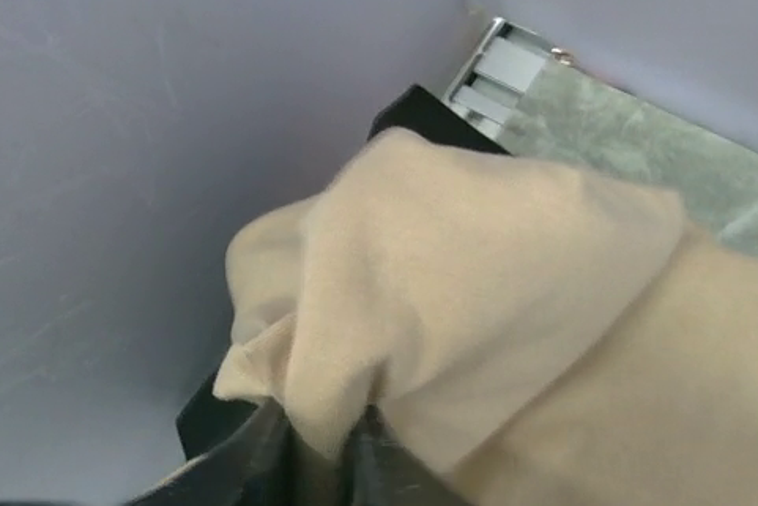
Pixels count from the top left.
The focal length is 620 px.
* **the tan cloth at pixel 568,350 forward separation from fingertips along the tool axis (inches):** 1.0
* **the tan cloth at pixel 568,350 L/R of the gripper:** right
